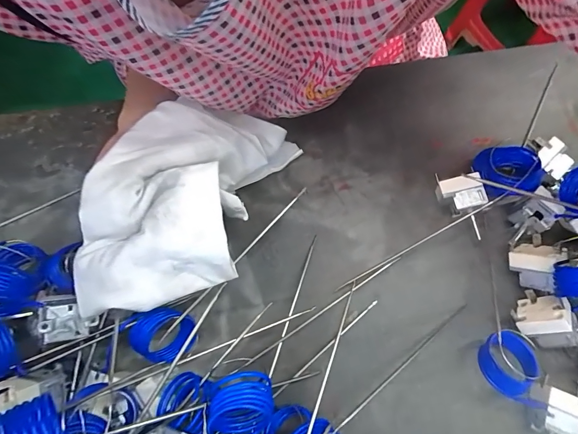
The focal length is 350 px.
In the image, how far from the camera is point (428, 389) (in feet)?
0.914

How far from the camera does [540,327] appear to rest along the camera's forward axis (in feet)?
0.843

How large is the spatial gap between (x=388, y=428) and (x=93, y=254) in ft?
0.843

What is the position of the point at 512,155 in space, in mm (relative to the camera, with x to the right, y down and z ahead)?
(202, -56, 301)

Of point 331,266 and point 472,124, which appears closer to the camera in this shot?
point 331,266

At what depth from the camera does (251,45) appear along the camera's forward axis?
230mm

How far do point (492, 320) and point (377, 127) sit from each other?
0.210 metres

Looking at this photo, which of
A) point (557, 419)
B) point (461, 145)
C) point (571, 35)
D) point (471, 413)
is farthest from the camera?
point (461, 145)

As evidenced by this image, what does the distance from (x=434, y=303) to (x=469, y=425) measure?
97mm

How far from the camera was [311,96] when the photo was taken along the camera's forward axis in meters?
0.279

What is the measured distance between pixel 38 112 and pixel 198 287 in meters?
0.292

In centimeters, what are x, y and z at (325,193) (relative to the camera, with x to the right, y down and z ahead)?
(3.7, -2.3, 34.0)

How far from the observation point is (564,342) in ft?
0.834

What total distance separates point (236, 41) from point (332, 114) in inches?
6.33

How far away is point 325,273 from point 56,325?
200mm

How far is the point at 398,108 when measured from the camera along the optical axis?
364 mm

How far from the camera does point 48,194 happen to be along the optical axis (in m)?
0.370

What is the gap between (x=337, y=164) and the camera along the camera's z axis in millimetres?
348

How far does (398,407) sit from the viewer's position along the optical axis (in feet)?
0.903

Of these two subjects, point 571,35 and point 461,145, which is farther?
point 461,145

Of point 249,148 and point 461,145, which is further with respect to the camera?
point 461,145

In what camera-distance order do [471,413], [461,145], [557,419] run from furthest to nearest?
[461,145]
[471,413]
[557,419]

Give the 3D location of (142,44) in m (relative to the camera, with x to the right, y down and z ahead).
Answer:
(-0.095, -0.114, 0.244)
